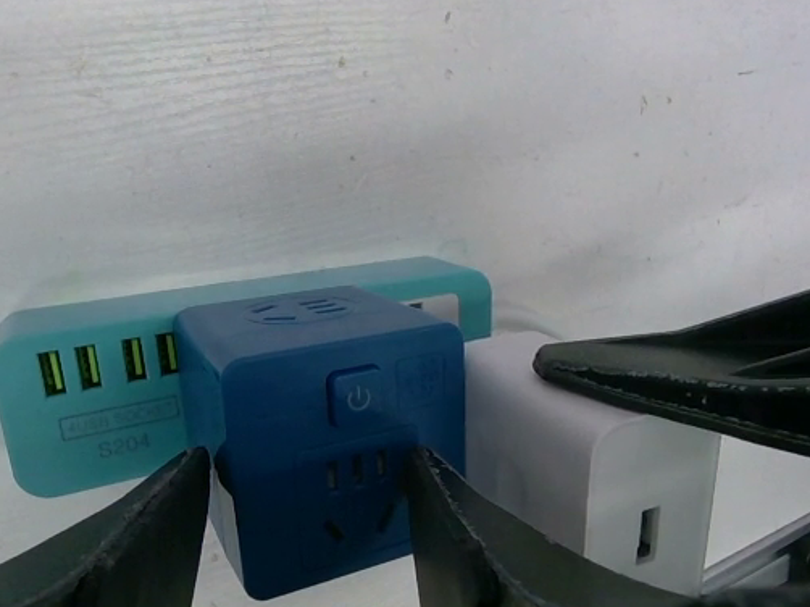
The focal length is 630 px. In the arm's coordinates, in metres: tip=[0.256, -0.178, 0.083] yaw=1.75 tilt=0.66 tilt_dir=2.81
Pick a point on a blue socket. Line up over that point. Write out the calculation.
Blue socket: at (325, 425)
Spot straight below the gripper: (308, 452)
Gap right in the image ≈ 0.001 m
Gap up in the image ≈ 0.011 m
Image right, in the arm's axes = (cos(yaw), sin(yaw)) = (cos(1.75), sin(1.75)) = (-0.178, 0.984)
Image up, in the arm's axes = (-sin(yaw), cos(yaw)) = (-0.984, -0.178)
Move = gap right × image right + gap up × image up = 0.001 × (-0.178, 0.984) + 0.011 × (-0.984, -0.178) = (-0.011, -0.001) m
Goal = tip + move = (0.256, -0.178) + (-0.011, -0.001) = (0.245, -0.179) m
Length of the move = √((-0.011)² + (-0.001)²) = 0.011 m
Lined up before the move (within 0.02 m)? 0.011 < 0.02, so yes
